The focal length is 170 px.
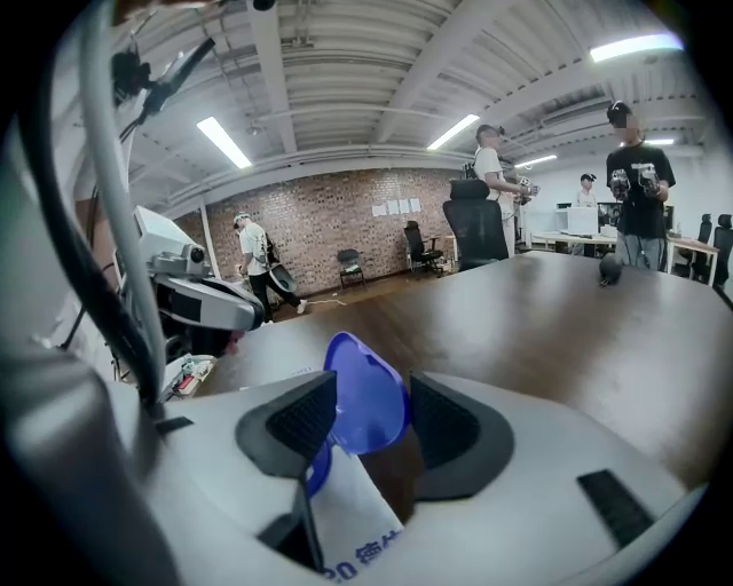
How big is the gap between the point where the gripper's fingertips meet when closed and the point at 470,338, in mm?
208

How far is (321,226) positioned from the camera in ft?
10.721

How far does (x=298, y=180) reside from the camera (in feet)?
9.670

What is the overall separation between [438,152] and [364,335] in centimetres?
440.0

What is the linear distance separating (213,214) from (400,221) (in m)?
3.919

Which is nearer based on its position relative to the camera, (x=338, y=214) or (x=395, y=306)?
(x=395, y=306)

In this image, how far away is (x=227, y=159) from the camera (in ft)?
7.198

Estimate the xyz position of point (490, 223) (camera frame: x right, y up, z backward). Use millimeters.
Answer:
(877, 466, -1043)

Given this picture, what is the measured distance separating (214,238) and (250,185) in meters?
1.261

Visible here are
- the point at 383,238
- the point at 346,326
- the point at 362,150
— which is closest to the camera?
the point at 346,326

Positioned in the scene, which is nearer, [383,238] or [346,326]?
[346,326]

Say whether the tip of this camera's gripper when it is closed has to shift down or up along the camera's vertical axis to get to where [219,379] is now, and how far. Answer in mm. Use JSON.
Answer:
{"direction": "down", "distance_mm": 112}

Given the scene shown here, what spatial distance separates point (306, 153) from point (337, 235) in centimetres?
160.9

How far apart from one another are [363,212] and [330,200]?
0.712 metres

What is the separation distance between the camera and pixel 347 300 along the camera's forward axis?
2.966m

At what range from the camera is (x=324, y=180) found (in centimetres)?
307.5

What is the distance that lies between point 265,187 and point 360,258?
241.1 centimetres

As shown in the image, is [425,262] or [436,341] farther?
[425,262]

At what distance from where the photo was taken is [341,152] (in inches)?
107.27

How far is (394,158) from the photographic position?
10.468 ft

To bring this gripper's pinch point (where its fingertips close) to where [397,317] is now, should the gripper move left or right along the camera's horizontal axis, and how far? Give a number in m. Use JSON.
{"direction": "right", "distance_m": 0.068}

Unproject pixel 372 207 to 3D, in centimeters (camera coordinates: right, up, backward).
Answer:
(10.6, 170.3, -343.1)

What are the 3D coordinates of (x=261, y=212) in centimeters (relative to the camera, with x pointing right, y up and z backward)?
(-205.6, 148.9, -290.0)

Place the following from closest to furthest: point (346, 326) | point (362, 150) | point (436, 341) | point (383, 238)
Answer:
point (436, 341), point (346, 326), point (362, 150), point (383, 238)

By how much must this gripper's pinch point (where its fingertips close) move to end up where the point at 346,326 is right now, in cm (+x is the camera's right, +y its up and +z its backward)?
(-3.7, -2.5, -24.3)

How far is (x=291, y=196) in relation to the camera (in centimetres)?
298.7

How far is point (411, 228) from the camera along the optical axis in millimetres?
3376
